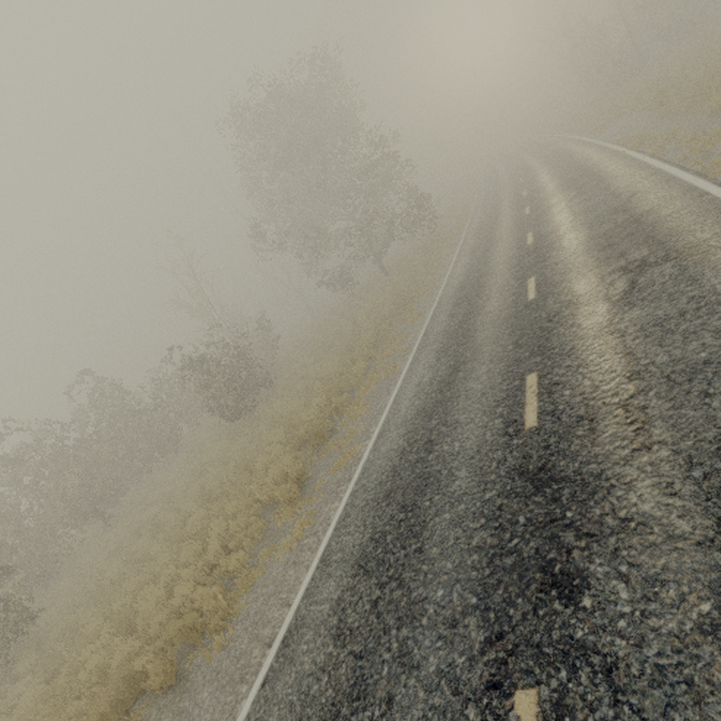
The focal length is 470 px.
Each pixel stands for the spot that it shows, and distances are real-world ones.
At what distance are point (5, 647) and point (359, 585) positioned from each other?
42.8ft

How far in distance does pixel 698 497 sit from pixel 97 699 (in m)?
8.51

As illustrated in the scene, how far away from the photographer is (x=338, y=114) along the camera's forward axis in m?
28.9

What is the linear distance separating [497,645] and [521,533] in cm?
123

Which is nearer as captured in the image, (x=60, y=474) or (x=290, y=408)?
(x=290, y=408)

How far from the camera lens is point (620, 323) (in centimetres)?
727

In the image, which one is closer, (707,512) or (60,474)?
(707,512)

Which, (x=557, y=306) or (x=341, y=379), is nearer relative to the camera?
(x=557, y=306)

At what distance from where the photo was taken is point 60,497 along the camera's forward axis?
2054 cm

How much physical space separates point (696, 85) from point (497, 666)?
21064 mm

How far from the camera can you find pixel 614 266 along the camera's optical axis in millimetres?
9256

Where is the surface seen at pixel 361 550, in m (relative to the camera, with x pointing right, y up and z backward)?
(0.01, -2.71, -6.49)

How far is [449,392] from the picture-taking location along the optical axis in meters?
9.18

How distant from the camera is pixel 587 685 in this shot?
3237mm

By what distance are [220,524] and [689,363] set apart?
947 cm

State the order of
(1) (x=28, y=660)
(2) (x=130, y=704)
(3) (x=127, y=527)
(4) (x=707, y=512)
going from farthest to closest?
(3) (x=127, y=527)
(1) (x=28, y=660)
(2) (x=130, y=704)
(4) (x=707, y=512)

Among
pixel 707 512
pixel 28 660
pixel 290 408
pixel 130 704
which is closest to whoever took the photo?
pixel 707 512

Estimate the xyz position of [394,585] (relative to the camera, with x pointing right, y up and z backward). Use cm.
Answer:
(38, -267, -539)

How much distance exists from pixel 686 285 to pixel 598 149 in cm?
1728

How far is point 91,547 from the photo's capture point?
1967 cm

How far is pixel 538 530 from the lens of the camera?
4.73 metres

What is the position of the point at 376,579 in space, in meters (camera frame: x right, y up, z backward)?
(0.19, -2.75, -5.71)

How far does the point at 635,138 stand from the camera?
19.0m
